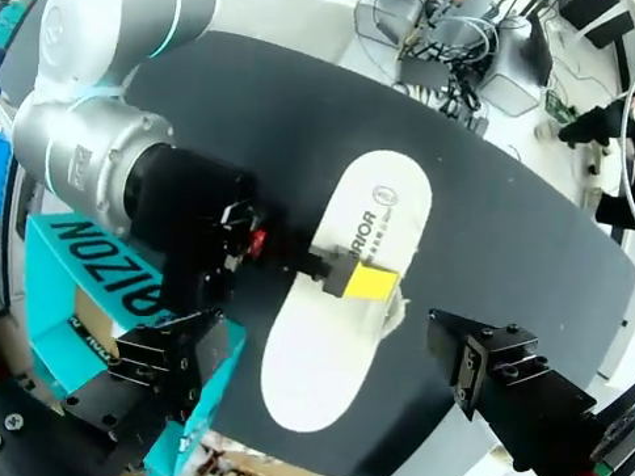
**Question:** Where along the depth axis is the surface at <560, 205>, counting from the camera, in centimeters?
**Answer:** Approximately 34.3 cm.

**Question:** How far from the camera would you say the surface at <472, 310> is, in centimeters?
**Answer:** Depth: 36.7 cm.

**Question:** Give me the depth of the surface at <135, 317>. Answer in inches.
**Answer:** About 10.9 in from the camera.

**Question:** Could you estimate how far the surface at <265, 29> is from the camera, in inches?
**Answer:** It's about 40.8 in away.

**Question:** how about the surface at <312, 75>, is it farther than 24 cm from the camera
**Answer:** yes

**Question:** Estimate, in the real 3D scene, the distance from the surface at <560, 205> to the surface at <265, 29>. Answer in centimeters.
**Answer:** Close to 135.7 cm.

